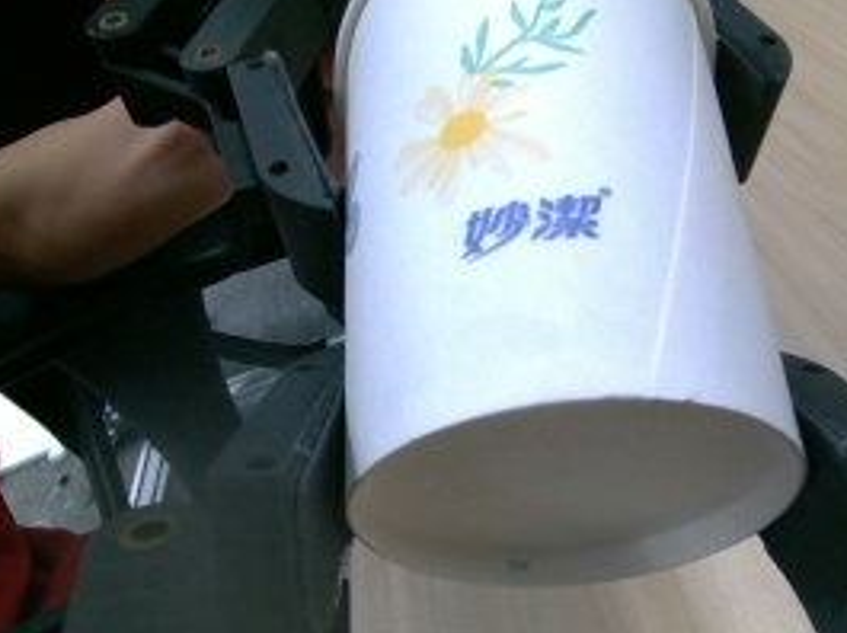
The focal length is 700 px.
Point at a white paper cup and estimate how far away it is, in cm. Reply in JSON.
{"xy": [576, 452], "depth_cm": 6.4}
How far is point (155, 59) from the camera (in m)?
0.13
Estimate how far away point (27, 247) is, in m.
0.38
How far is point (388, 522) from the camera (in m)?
0.07
